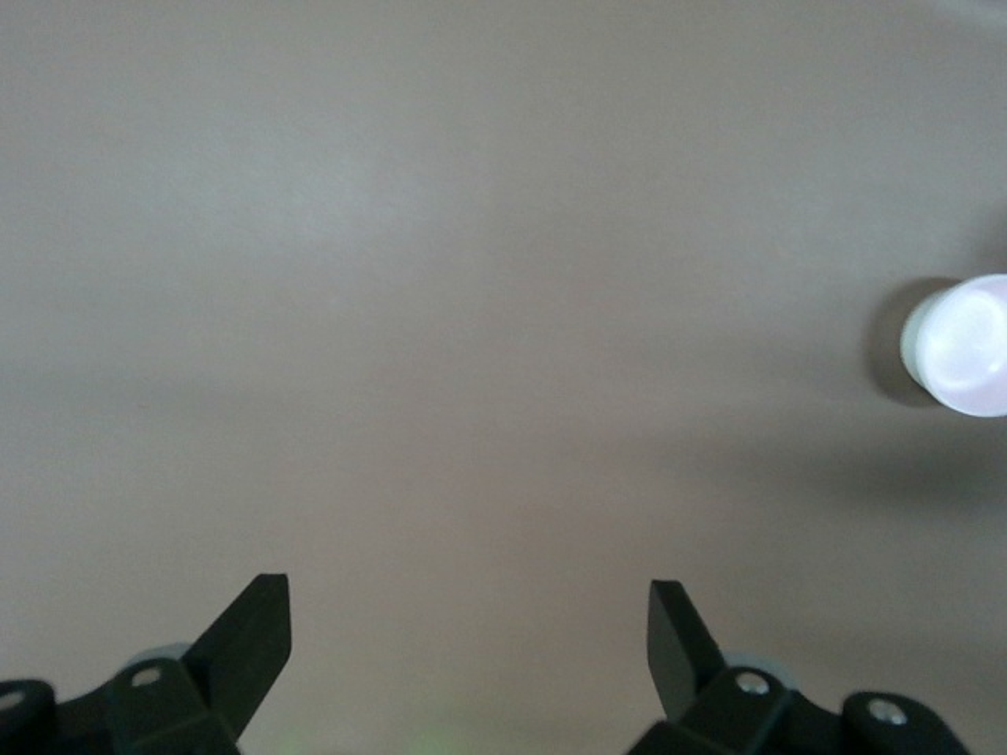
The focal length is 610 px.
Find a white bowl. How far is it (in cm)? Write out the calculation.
Location: (955, 331)
Edges: (954, 287), (954, 409)
Span in the image = 409 - 287 = 122 px
True span ≈ 10.6 cm
Distance from the camera = focal length × true span / span in the image = 610 × 10.6 / 122 = 53.0 cm
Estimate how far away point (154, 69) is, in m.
0.544
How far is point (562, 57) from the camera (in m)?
0.527
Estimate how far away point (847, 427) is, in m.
0.570
